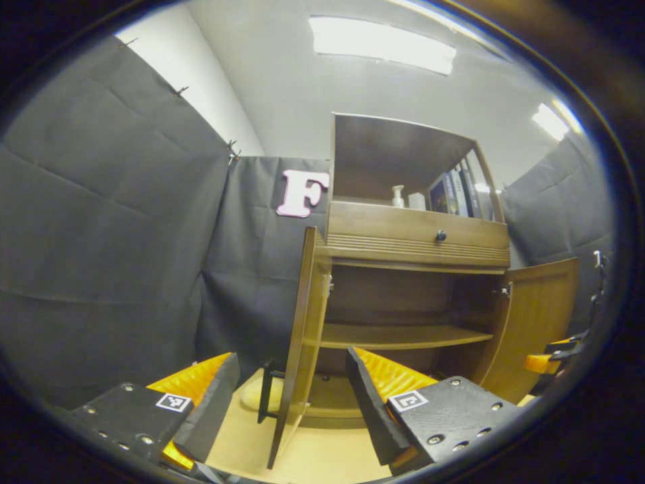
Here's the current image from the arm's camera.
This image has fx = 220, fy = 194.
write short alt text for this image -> Fisheye view from a gripper facing a wooden cabinet with its lower doors open.
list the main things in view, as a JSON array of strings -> ["wooden cabinet", "open cabinet doors", "drawer", "books", "pump bottle", "letter F", "black fabric backdrop", "ceiling lights", "gripper fingers"]
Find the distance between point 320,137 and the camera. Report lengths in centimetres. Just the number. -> 255.0
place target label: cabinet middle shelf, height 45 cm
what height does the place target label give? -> The label gives a height of 45 cm.
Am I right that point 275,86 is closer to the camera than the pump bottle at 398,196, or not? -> no
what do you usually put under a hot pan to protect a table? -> A trivet
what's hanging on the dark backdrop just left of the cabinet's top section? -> A white letter F
